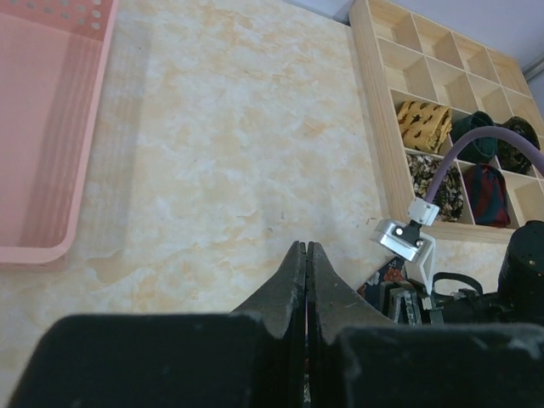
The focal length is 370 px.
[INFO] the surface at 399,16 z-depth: 0.677 m
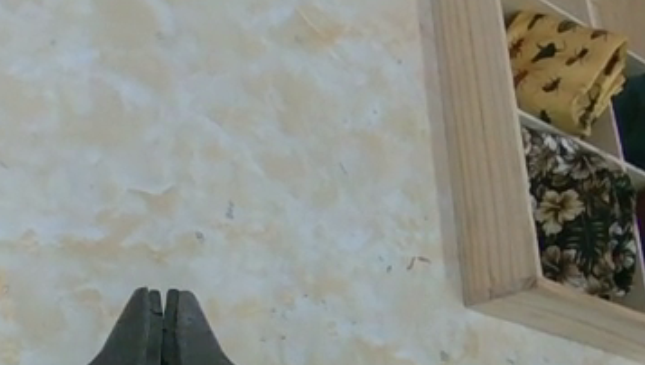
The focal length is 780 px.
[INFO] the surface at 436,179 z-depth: 0.510 m
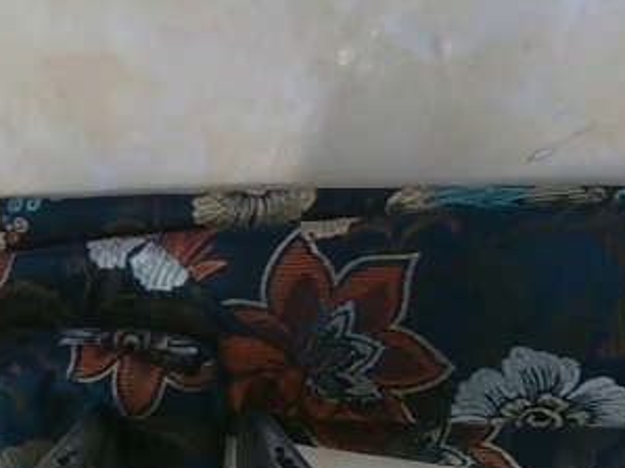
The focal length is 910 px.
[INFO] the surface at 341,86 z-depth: 0.135 m
